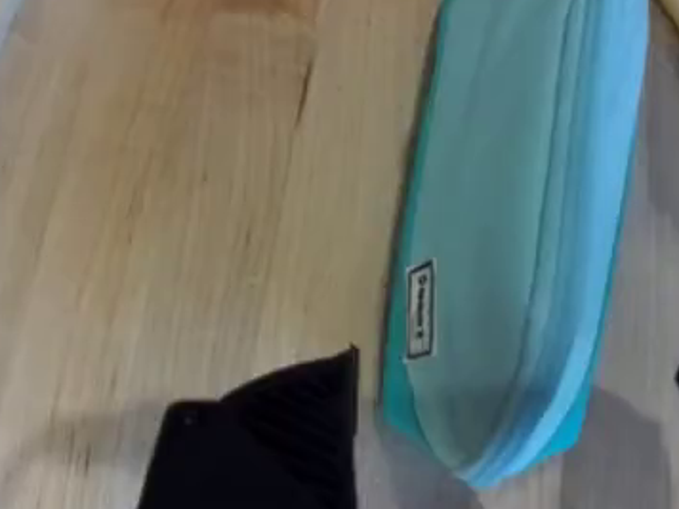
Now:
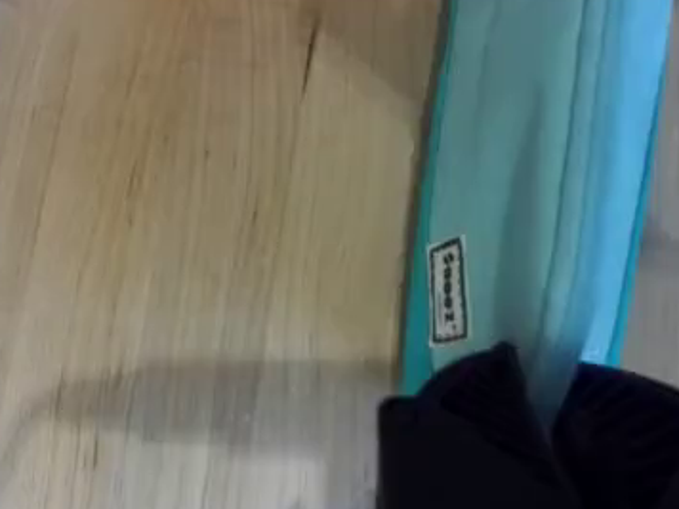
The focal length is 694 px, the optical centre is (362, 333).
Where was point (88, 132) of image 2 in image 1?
[93, 157]
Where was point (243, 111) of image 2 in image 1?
[239, 141]
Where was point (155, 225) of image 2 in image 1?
[153, 245]
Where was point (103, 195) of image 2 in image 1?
[105, 216]
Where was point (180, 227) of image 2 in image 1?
[176, 248]
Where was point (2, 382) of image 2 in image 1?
[1, 391]
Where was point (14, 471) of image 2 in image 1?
[8, 477]
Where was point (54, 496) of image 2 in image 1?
[46, 502]
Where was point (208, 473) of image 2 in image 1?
hidden
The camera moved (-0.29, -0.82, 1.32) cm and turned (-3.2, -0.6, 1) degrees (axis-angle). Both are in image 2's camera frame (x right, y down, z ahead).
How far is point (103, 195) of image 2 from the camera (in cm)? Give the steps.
Match in image 1: (105, 216)
Lens distortion: small
With the camera's turn undone = (105, 216) rotated by (3.2, 0.6, -1) degrees = (108, 181)
Shift in y = 181 − 195 = -14 px
Pixels from centre = 181 − 333 = -152 px
Depth = (focal length × move down − pixels from centre × move ahead) ÷ shift = (694 × (-0.82) − (-152) × 1.32) ÷ (-14) = (-569.08 − (-200.64)) ÷ (-14) = -368.44 ÷ (-14) = 26.3 cm
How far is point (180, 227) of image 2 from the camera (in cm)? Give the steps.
Match in image 1: (176, 248)
Lens distortion: small
With the camera's turn undone = (176, 248) rotated by (3.2, 0.6, -1) degrees = (180, 212)
Shift in y = 212 − 227 = -15 px
Pixels from centre = 212 − 333 = -121 px
Depth = (focal length × move down − pixels from centre × move ahead) ÷ shift = (694 × (-0.82) − (-121) × 1.32) ÷ (-15) = (-569.08 − (-159.72)) ÷ (-15) = -409.36 ÷ (-15) = 27.3 cm
